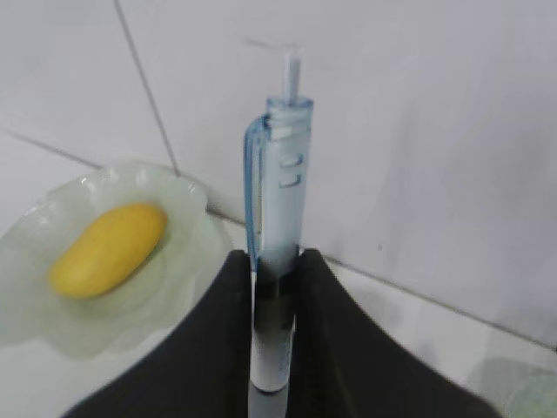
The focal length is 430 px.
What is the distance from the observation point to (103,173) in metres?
0.478

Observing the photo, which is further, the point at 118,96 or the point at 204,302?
the point at 118,96

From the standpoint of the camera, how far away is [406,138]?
28.0cm

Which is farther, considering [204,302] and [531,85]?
[531,85]

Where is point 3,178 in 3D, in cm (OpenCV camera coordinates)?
(-34.6, -1.7, 53.8)

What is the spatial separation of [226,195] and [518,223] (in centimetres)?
27.5

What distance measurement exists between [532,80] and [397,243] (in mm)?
194

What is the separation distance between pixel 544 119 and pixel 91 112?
0.411 m

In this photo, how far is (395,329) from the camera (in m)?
0.380

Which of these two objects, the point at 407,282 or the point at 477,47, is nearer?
the point at 477,47

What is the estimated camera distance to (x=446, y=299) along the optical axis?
39.6 centimetres

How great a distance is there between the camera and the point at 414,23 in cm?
21.9

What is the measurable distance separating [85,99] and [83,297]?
197mm

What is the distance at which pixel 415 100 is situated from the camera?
0.836 feet

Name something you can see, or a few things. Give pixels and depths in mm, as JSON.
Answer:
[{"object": "pale blue translucent pen", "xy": [278, 253], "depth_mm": 107}]

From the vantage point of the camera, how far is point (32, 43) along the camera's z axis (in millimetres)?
406

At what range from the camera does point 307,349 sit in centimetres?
9.7

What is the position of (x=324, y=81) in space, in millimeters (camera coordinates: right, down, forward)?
(28, -72, 275)
